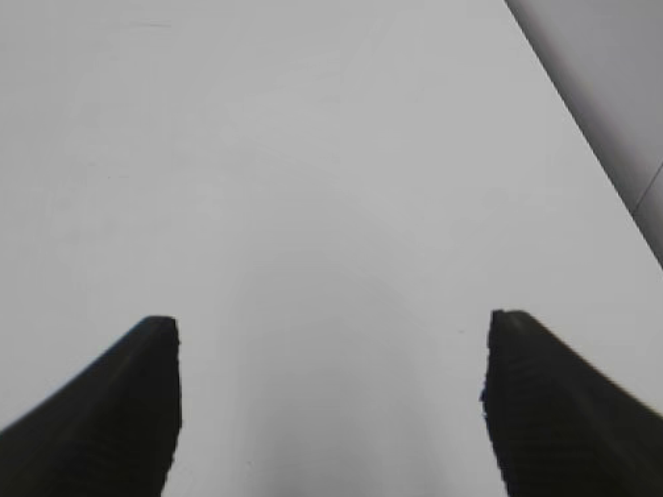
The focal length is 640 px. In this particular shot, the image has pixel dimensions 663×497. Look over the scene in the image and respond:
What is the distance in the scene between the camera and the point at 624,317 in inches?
15.90

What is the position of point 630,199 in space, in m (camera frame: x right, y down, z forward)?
(0.225, -0.037, 0.485)

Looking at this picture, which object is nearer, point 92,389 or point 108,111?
point 92,389

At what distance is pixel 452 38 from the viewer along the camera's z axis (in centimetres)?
56.1

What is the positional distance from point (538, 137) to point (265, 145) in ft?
0.684

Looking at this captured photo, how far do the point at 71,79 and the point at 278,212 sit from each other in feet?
0.703

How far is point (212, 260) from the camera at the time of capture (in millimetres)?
419

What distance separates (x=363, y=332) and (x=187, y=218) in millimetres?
144

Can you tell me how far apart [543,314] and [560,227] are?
0.240ft

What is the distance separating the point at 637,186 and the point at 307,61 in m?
0.277

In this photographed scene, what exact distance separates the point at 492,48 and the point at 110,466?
537mm

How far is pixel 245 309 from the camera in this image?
0.399 meters

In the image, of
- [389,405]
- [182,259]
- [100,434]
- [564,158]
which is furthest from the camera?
[564,158]

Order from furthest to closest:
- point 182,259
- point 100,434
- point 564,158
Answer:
point 564,158 → point 182,259 → point 100,434

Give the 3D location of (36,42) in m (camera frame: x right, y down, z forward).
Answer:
(-0.245, -0.171, 0.540)

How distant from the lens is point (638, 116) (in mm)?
463

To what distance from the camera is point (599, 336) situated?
15.54 inches

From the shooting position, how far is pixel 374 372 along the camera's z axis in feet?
1.237

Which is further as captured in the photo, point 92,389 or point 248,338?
point 248,338

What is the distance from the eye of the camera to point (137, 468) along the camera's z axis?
99 millimetres

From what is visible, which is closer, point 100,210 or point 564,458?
point 564,458

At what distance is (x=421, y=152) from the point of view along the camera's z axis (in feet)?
1.576

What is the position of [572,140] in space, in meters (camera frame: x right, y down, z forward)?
(0.185, -0.083, 0.493)
